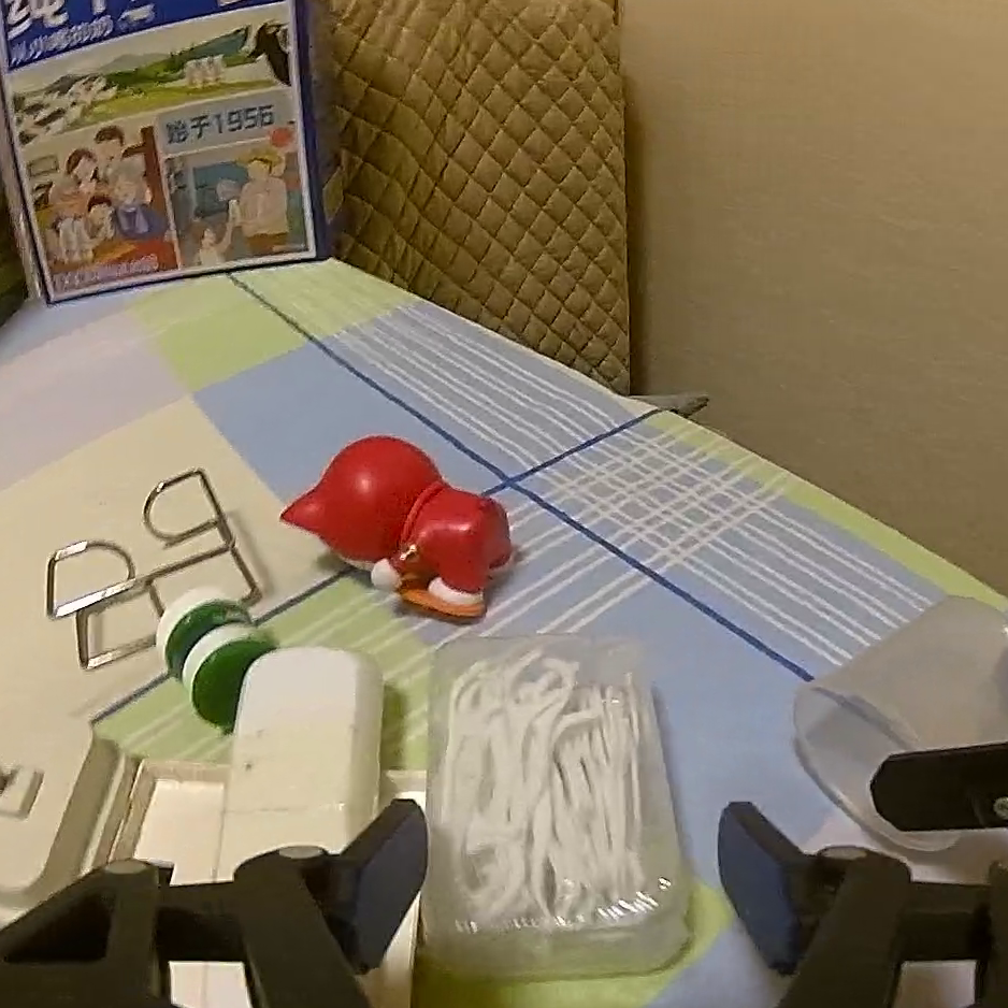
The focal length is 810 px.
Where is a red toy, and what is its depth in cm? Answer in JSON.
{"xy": [433, 541], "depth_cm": 24.7}
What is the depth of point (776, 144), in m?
0.700
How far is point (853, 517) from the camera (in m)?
0.304
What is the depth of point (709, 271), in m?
0.845
